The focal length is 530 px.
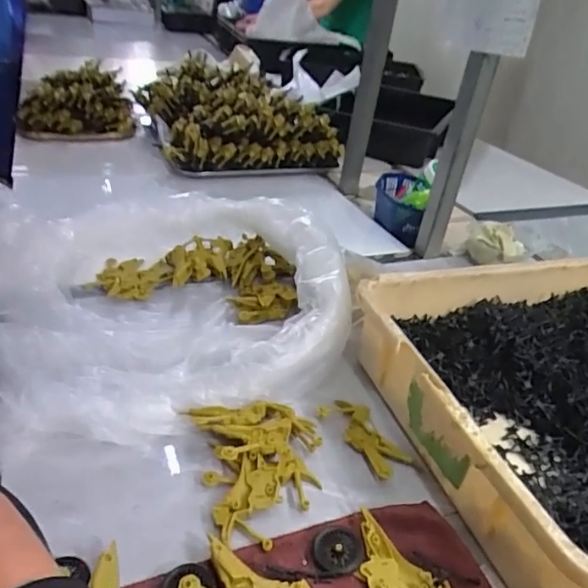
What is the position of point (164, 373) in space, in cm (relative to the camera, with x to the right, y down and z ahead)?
(-12.5, 7.6, 50.7)

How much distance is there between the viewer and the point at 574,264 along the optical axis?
0.678 m

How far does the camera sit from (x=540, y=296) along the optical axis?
680 mm

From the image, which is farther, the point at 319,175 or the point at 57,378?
the point at 319,175

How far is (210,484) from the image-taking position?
44.9cm

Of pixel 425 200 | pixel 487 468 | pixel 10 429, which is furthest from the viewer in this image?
pixel 425 200

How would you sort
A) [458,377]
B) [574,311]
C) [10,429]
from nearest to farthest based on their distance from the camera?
[10,429] < [458,377] < [574,311]

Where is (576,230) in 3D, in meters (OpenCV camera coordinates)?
(0.564, -0.126, 1.049)

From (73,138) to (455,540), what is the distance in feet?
3.399

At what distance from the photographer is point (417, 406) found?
19.66 inches

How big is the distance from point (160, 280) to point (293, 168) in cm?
48.6

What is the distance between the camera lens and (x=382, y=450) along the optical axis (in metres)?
0.496

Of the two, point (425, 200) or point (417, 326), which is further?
point (425, 200)

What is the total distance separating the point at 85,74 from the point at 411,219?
0.776m

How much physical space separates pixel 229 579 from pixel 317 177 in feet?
2.776

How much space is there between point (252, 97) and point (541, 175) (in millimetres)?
773

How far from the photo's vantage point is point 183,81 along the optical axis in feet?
3.745

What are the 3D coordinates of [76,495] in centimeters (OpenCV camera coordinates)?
(-17.7, 16.4, 42.8)

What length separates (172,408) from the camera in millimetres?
502

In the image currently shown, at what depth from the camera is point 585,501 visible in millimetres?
466

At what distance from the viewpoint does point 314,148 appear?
1094 mm

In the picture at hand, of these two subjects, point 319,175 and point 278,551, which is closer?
point 278,551

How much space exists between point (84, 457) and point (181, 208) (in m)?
0.388
